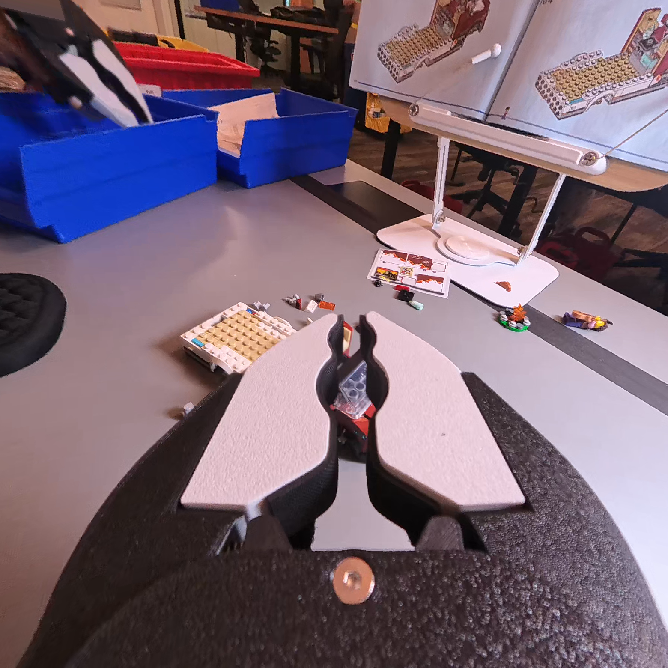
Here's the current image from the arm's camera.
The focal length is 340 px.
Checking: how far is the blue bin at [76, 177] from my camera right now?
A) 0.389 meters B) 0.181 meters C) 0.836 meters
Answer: A
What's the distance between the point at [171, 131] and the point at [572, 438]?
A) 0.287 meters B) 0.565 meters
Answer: B
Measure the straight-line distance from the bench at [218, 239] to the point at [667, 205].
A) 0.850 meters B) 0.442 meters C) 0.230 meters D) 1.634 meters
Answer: D
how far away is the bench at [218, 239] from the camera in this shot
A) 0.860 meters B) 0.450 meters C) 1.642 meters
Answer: B
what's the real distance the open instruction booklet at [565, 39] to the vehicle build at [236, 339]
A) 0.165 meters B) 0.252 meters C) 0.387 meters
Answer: C
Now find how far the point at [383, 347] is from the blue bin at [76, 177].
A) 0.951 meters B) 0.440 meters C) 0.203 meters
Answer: B
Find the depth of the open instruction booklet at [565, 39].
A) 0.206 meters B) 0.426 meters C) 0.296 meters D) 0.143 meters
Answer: C
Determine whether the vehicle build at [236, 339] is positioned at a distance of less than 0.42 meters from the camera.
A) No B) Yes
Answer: B
